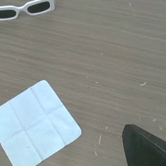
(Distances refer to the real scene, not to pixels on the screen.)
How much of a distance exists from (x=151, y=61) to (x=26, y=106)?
10.28 inches

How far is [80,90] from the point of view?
19.37 inches

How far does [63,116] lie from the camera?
1.540ft

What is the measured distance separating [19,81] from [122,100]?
0.674 feet

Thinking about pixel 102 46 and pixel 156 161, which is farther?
pixel 102 46

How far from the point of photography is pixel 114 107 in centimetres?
47.7

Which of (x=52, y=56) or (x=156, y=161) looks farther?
(x=52, y=56)

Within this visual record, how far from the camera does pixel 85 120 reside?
467 mm

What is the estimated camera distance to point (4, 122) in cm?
46.4

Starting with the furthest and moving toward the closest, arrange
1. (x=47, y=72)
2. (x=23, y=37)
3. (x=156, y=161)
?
(x=23, y=37) > (x=47, y=72) > (x=156, y=161)

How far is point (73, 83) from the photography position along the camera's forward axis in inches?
19.60

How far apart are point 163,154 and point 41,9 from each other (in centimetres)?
51.1

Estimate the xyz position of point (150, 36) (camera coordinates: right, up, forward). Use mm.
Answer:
(138, 95, 542)

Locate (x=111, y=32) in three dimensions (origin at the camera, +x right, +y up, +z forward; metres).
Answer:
(0.059, 0.105, 0.546)

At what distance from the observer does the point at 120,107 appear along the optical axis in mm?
477

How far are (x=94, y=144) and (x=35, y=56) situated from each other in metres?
0.22

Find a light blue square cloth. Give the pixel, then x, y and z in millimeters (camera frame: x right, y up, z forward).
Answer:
[34,126], at (-91, -82, 461)

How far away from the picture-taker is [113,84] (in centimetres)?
49.6
